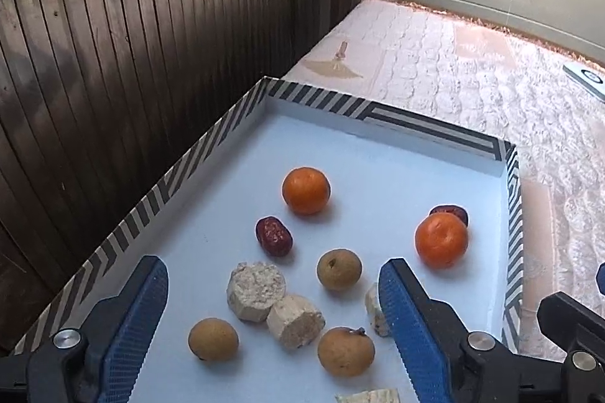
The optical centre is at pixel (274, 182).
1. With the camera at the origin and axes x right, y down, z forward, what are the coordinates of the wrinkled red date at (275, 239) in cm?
(0.2, 4.0, 22.6)
